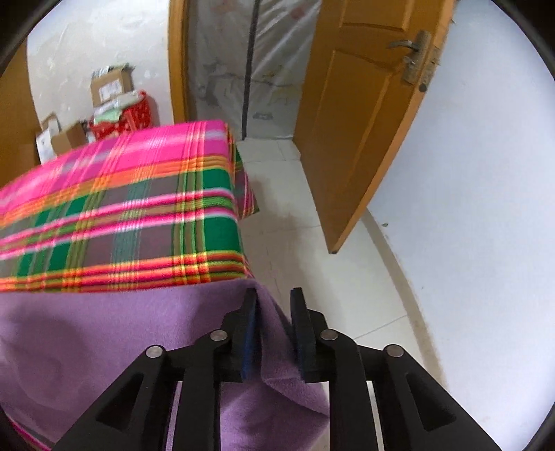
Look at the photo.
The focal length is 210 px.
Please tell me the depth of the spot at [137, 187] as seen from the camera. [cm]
20.1
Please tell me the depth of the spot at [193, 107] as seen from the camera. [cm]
117.8
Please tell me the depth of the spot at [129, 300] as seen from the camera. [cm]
12.6
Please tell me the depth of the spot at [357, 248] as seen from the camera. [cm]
107.1
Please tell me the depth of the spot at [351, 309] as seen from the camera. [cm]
88.5
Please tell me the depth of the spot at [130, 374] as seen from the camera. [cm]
5.0
